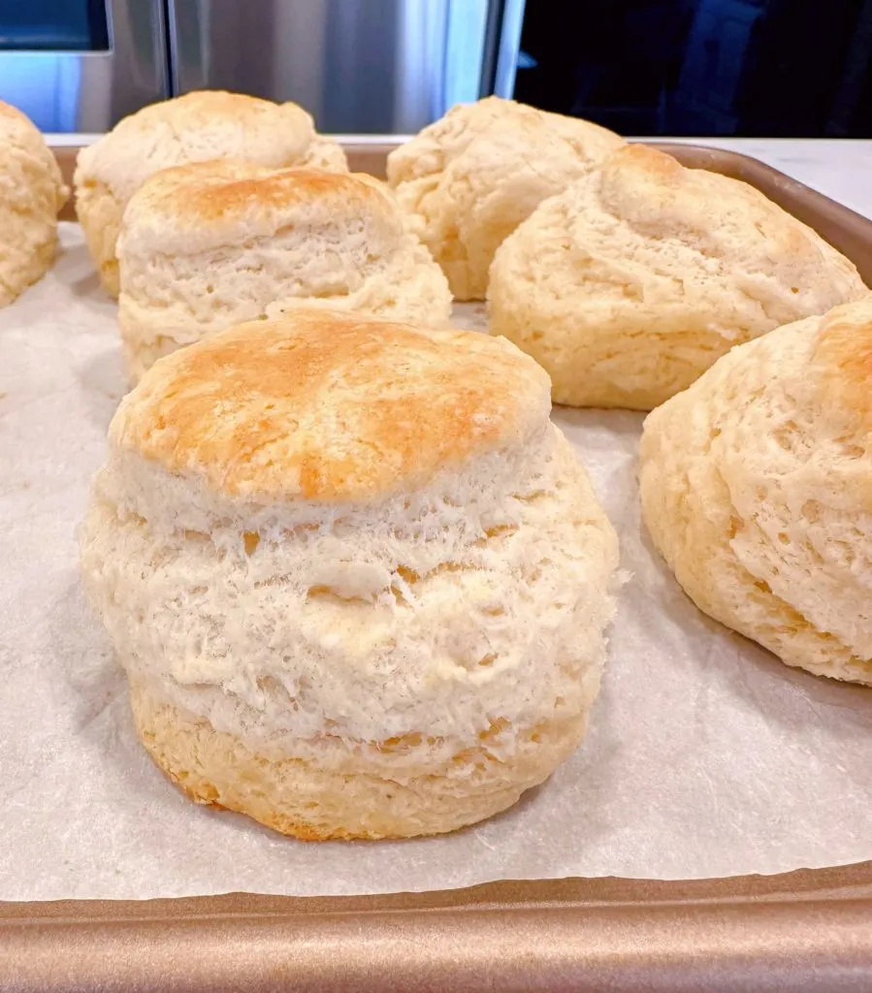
The biscuit base located at (353,777) sits 18.2 cm from the camera.
The camera depth at the spot at pixel (773,719) is 20.9 cm.
Between the spot at pixel (800,642) and the spot at pixel (300,520), the more distant from the lens is the spot at pixel (800,642).
From the viewpoint of this photo, the biscuit located at (350,574) is 17.6 cm away.
Along the camera's viewing axis, the golden crust located at (331,406) is 18.3 cm out.
From where the picture was taken, the spot at pixel (78,790) is about 19.1 cm away.
